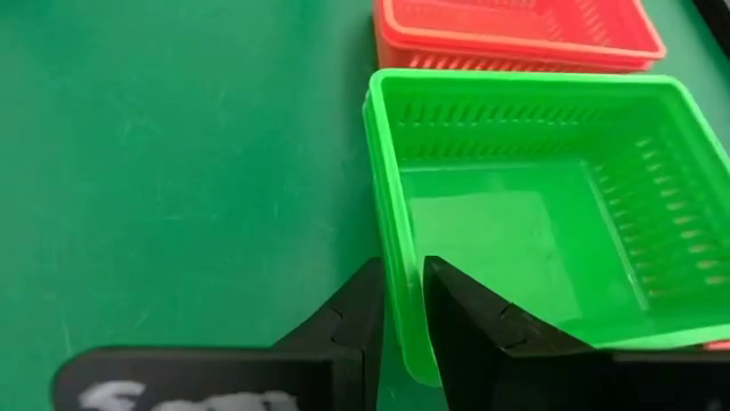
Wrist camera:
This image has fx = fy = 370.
Find the distance between the green basket at (536, 217) and the surface at (218, 212).
Options: 1674 millimeters | 165 millimeters | 357 millimeters | 773 millimeters
165 millimeters
Estimate depth: the green basket at (536, 217).
Options: 113 millimeters | 197 millimeters
197 millimeters
Range to the surface at (119, 83)?
Options: 136 millimeters | 200 millimeters
200 millimeters
Checking: how far is the surface at (557, 91) from my camera right now?
Options: 114 millimeters | 161 millimeters
161 millimeters
Tell me which of the surface at (254, 292) and the surface at (61, 78) sits nearer to the lens.
Options: the surface at (61, 78) | the surface at (254, 292)
the surface at (254, 292)
Where along the depth axis is the surface at (609, 199), counting from the camera?
Options: 201 millimeters | 370 millimeters
201 millimeters
